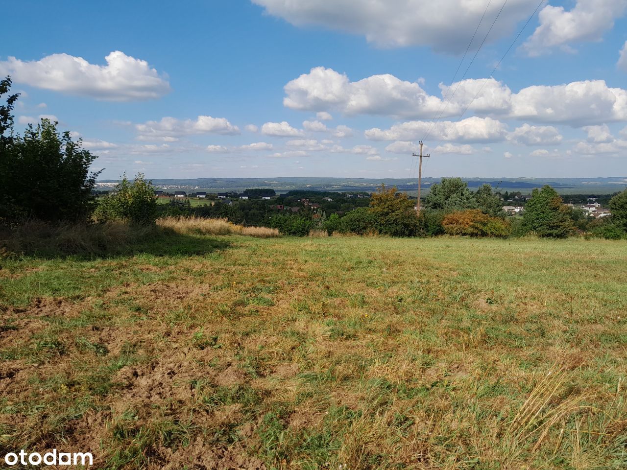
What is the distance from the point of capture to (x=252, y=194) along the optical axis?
218ft

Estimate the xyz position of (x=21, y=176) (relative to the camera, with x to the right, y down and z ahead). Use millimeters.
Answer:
(-7464, -1510, 9508)

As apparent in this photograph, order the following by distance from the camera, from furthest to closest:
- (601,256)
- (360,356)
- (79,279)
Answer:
(601,256), (79,279), (360,356)

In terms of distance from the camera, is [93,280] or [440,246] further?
[440,246]

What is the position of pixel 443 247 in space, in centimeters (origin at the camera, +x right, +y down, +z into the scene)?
(569, 57, 1631)

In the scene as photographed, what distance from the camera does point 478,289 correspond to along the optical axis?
24.3 feet

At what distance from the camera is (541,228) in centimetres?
3209

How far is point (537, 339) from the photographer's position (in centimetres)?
468

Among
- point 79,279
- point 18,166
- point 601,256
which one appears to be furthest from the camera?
point 601,256

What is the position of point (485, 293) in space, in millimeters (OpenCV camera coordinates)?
(3323, 1120, 7172)

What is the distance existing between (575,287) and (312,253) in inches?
279

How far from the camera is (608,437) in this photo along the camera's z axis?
8.85 ft

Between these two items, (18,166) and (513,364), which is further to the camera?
(18,166)

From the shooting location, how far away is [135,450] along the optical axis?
97.9 inches

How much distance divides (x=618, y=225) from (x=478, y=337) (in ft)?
117

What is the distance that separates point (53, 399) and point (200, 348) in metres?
1.44

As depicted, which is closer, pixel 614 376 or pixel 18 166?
pixel 614 376

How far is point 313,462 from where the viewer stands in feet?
8.02

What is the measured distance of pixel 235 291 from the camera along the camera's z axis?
6.65 metres

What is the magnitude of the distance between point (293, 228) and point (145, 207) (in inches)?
450

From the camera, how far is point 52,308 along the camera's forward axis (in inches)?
202

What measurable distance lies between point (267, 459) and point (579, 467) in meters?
2.03

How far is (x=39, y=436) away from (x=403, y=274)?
7394 millimetres
